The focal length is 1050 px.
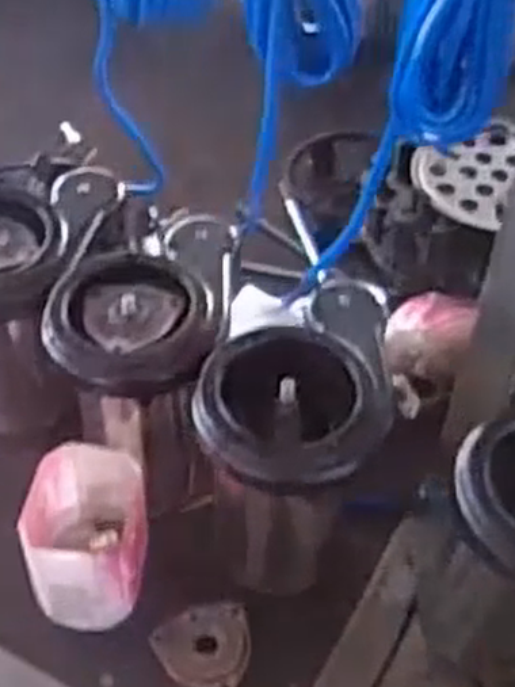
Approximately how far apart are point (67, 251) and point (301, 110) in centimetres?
39.1

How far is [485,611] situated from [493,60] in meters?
0.363

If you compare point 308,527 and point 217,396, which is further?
point 308,527

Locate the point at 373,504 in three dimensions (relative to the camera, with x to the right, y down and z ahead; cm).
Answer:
(8.8, 12.4, 81.3)

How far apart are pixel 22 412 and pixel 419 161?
0.380 metres

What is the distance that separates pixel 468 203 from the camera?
2.653ft

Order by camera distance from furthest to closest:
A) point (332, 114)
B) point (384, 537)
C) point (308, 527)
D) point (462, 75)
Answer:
point (332, 114) > point (384, 537) > point (308, 527) > point (462, 75)

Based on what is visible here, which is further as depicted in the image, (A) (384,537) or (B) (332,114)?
(B) (332,114)

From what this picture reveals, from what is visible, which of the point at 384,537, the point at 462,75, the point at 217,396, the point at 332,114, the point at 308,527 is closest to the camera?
the point at 462,75

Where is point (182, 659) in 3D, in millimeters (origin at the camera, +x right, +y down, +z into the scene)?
(-52, 216, 716)

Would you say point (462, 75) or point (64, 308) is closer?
point (462, 75)

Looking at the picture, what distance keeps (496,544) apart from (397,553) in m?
0.187

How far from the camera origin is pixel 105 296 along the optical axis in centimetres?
71.1

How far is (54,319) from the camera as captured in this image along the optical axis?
2.236 feet

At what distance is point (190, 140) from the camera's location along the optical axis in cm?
117.0

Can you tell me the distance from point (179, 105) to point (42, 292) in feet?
1.631

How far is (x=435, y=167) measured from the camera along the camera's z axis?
2.748 ft

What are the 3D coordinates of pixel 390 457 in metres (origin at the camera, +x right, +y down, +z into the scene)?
(0.102, 0.088, 0.817)

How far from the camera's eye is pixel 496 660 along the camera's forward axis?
2.328 ft

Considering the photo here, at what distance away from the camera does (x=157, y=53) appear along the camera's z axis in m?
1.150

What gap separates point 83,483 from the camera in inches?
29.39

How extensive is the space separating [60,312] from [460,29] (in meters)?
0.308

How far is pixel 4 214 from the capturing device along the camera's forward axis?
0.749 metres
